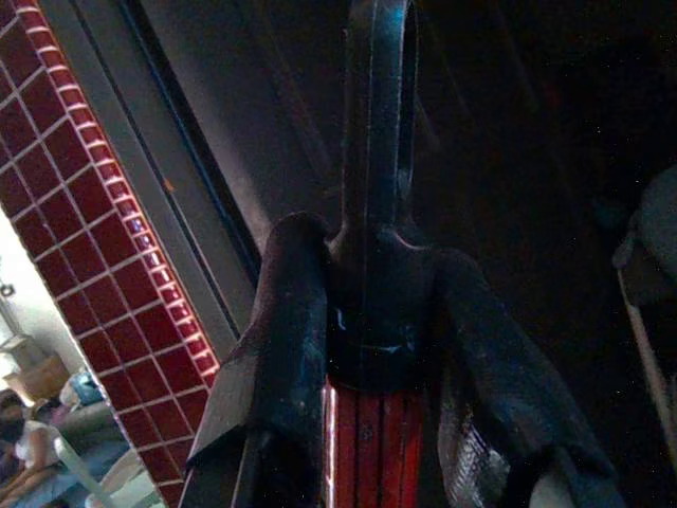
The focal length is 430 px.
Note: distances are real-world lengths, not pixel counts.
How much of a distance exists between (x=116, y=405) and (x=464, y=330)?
1.824 ft

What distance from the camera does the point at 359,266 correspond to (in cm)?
7.6

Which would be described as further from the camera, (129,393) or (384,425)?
(129,393)

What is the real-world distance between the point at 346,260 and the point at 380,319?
12 mm

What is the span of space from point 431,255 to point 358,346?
0.02 meters

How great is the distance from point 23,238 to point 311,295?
0.56 metres

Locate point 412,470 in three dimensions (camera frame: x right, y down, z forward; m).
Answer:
(0.015, 0.047, 0.094)

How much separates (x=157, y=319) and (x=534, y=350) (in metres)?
0.48

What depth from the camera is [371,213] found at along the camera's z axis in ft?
0.24

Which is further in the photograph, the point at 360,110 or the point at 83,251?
the point at 83,251

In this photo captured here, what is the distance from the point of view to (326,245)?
83mm

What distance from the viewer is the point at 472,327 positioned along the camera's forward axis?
2.62 inches

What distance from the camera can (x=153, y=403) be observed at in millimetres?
503

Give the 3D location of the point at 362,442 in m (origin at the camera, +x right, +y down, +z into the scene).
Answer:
(0.004, 0.039, 0.089)

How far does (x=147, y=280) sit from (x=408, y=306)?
0.46m

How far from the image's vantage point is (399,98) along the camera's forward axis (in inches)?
2.75

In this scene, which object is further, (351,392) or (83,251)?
(83,251)

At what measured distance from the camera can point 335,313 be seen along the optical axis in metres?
0.08

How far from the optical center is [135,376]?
1.636 feet

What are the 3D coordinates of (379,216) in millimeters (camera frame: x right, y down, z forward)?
(6, -6, 74)

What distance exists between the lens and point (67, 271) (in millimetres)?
495
